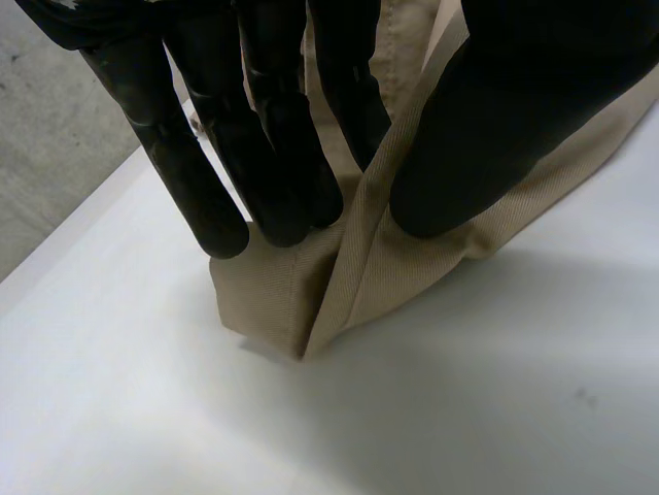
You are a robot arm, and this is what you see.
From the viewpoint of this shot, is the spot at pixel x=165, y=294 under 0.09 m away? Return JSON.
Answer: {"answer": false}
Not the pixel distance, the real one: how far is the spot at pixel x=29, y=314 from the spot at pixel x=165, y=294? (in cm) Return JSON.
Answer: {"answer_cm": 18.3}
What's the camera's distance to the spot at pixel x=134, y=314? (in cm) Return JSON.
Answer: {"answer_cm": 21.6}
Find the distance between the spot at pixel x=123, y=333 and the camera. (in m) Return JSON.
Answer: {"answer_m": 0.209}
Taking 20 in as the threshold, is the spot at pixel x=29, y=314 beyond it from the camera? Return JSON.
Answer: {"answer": false}
